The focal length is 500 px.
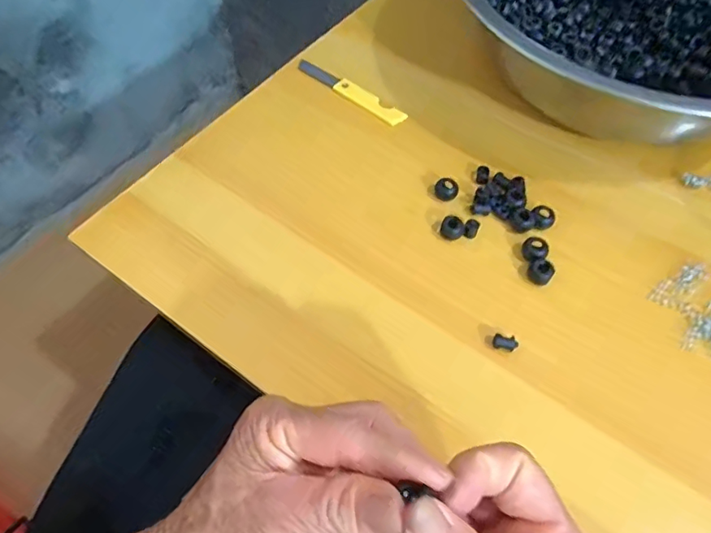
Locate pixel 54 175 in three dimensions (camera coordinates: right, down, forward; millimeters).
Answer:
(-594, -179, 994)

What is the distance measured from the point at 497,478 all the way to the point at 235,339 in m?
0.201

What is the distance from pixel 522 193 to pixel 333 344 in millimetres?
179

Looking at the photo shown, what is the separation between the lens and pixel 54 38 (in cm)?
84.7

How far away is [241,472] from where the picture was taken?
0.682ft

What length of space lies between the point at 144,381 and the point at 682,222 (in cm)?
40.7

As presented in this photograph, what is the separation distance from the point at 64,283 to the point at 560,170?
907 mm

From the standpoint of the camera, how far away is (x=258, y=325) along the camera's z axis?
350 millimetres

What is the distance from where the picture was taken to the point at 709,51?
431 millimetres

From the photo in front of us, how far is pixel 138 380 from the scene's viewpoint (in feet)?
1.185

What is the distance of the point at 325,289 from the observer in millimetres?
364

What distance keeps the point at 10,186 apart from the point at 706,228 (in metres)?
1.084

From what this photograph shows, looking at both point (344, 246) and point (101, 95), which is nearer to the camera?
point (344, 246)

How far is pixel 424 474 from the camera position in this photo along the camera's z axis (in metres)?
0.193

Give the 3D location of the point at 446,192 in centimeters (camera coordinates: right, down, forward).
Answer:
(6.9, -5.5, 38.0)

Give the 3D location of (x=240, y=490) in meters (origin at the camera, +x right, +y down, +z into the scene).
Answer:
(-0.047, 0.091, 0.204)

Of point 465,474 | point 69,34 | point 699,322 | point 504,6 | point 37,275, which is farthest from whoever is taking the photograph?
point 37,275

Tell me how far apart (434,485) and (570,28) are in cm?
45.0

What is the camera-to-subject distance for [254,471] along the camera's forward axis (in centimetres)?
20.7

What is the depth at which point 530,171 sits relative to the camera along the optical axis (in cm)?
39.1

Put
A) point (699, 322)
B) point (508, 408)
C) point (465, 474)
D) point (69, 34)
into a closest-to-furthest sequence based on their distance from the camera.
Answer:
point (465, 474), point (699, 322), point (508, 408), point (69, 34)

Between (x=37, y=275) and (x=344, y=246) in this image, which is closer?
(x=344, y=246)
